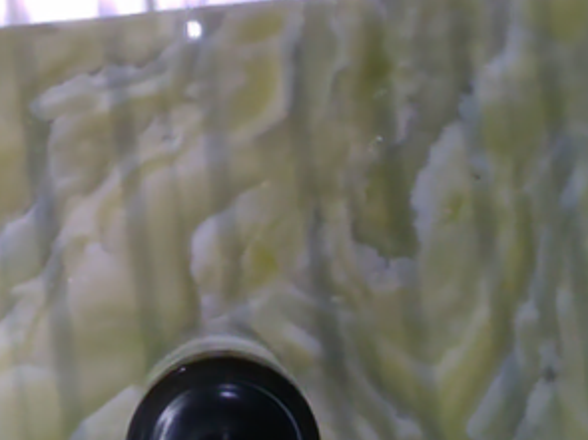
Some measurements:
- Quick one: depth of pixel (86, 291)?
- around 39.6 cm
- How far from pixel (353, 4) is pixel (515, 305)?
- around 15.8 cm
- Can you tell how far pixel (44, 401) is from the camera?
- around 39.2 cm
- How far does pixel (232, 94) lie from the point of view of this shot?
- around 40.9 cm
- Estimate depth: pixel (353, 4).
- around 41.9 cm
- i need the depth for pixel (244, 275)
- around 40.7 cm
